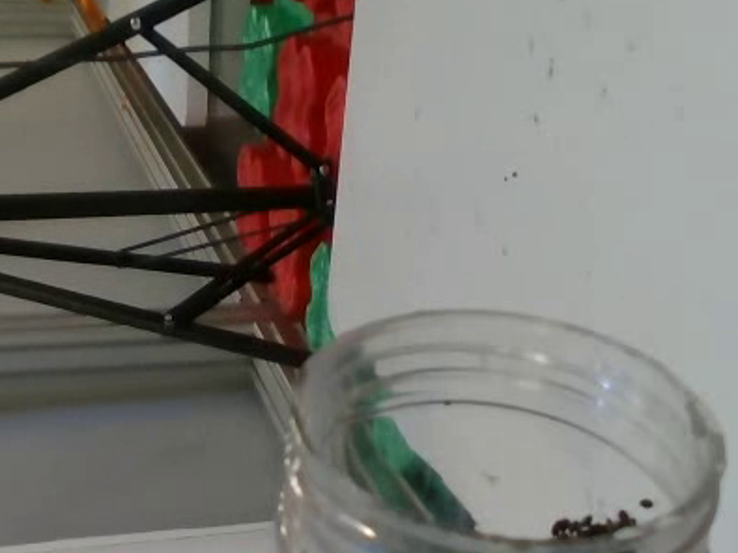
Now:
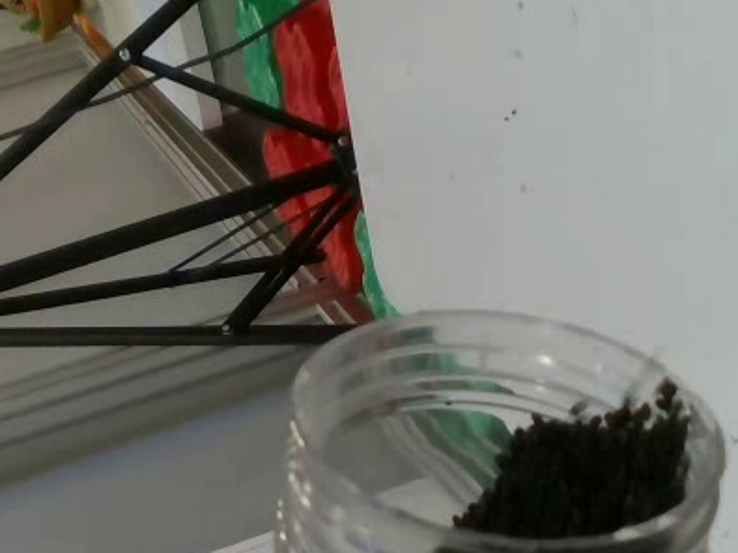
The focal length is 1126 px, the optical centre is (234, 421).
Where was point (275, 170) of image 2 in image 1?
[245, 182]
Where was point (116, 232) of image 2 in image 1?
[82, 195]
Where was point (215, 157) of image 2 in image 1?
[184, 157]
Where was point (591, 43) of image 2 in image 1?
[613, 125]
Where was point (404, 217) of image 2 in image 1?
[373, 254]
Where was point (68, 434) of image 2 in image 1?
out of view
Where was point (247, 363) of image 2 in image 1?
[172, 361]
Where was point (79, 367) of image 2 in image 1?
[4, 321]
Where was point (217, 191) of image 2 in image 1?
[180, 187]
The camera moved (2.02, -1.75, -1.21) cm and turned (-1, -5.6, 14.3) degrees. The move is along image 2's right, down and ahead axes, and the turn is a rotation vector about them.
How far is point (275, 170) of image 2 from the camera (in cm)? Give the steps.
Match in image 1: (245, 182)
Lens distortion: small
Without the rotation = (245, 182) rotated by (1, 5.6, -14.3) degrees = (292, 152)
Disparity in y = 152 - 170 = -18 px
Pixels from centre = 152 - 421 = -269 px
Depth = (focal length * move down - pixels from centre * move ahead) / disparity = (1126 * (-1.75) - (-269) * (-1.21)) / (-18) = (-1970.5 - 325.49) / (-18) = -2295.99 / (-18) = 127.6 cm
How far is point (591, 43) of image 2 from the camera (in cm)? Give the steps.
Match in image 1: (613, 125)
Lens distortion: small
Without the rotation = (613, 125) rotated by (1, 5.6, -14.3) degrees = (649, -9)
Disparity in x = 649 - 591 = 58 px
Pixels from centre = 649 - 234 = 415 px
Depth = (focal length * move right - pixels from centre * move ahead) / disparity = (1126 * 2.02 - 415 * (-1.21)) / 58 = (2274.52 - (-502.15)) / 58 = 2776.67 / 58 = 47.9 cm
